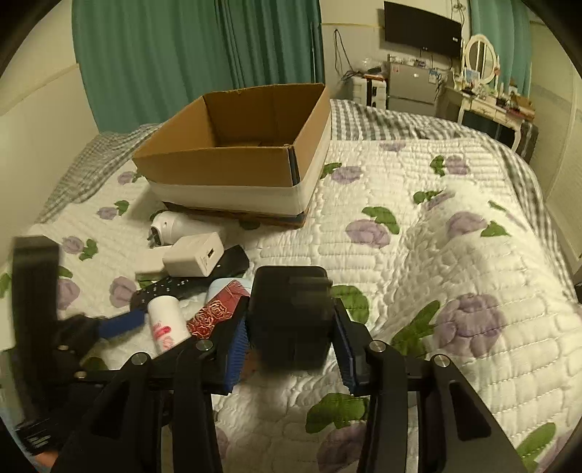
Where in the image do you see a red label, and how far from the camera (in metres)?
(162,332), 0.151 metres

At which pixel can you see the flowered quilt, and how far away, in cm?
[436, 254], 15.9 cm

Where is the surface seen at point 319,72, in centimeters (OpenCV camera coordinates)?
(25.4, -152.5, 155.7)

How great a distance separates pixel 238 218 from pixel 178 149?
150 mm

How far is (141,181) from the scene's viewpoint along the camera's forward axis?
331 millimetres

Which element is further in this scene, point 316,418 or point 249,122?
point 249,122

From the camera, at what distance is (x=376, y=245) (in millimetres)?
213

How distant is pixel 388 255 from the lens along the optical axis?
0.205 m

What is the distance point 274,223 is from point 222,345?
0.188m

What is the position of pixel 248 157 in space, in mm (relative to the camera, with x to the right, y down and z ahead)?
(-34, -72, 174)

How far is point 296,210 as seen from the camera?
22.1cm

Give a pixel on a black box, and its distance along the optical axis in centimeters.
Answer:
(291, 316), 9.6 centimeters

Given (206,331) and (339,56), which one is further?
(339,56)

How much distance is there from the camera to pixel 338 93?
1.647m

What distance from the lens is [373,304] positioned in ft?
0.578

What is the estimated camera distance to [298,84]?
0.253m

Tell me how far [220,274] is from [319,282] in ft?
0.441

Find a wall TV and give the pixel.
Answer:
(422, 27)

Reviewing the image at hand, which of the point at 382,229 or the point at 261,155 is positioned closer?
the point at 261,155

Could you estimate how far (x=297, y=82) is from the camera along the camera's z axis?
1.688 metres

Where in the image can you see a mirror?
(479, 54)

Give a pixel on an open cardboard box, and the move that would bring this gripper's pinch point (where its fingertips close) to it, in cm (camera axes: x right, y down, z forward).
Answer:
(239, 153), offset (-4.3, -11.2, 4.2)

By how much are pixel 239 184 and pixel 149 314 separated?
14.7cm
